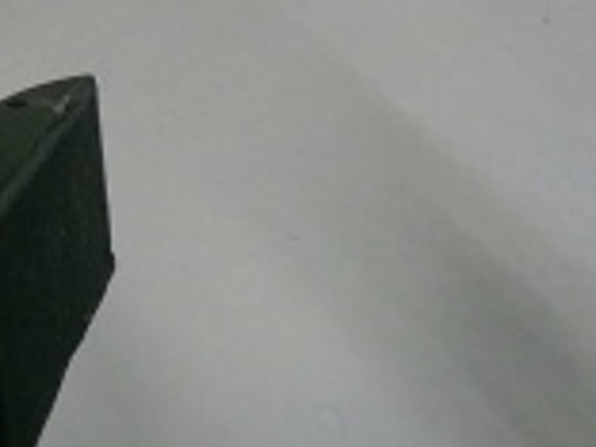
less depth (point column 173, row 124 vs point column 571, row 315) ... Point column 571, row 315
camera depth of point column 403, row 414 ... 14.3 centimeters
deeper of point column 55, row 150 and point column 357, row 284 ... Point column 357, row 284
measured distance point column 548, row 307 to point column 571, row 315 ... 0.4 centimeters
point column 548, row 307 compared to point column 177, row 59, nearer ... Point column 548, row 307
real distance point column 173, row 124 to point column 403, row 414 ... 7.6 centimeters
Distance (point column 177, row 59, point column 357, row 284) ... 6.6 centimeters
